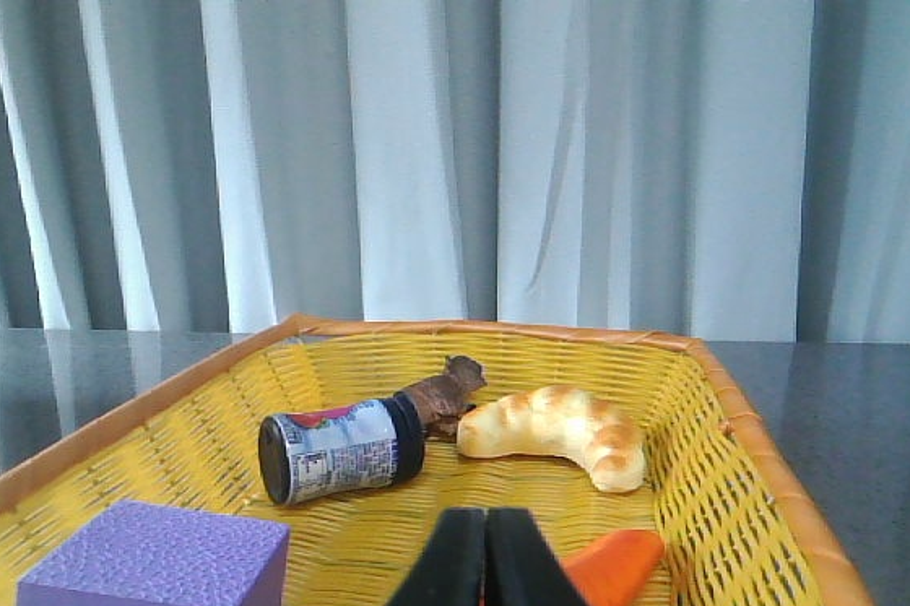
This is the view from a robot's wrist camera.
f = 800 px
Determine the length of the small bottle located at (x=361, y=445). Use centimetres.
Roughly 8.5 cm.
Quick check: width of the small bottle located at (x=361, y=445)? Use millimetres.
That'd be about 42 mm.
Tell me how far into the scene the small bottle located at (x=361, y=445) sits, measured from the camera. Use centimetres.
I'd estimate 41.2 cm.
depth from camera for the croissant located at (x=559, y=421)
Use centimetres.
Its depth is about 46.4 cm.
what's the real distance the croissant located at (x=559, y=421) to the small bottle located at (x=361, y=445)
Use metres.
Close to 0.120 m.
